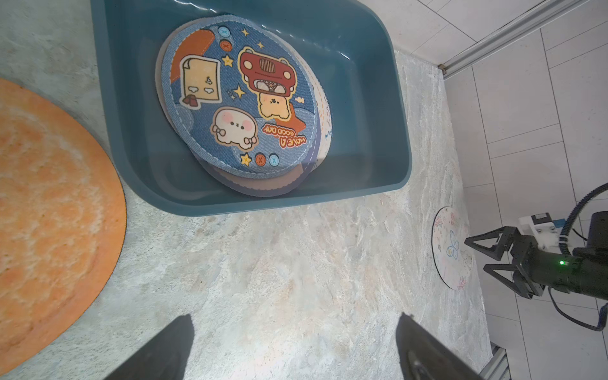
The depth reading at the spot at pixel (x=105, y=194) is 17.8 cm.
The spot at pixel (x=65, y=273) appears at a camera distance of 15.7 cm.
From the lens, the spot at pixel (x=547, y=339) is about 50.5 cm away.
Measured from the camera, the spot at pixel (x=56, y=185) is 16.2 cm away.
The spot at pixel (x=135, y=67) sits 20.8 cm from the camera.
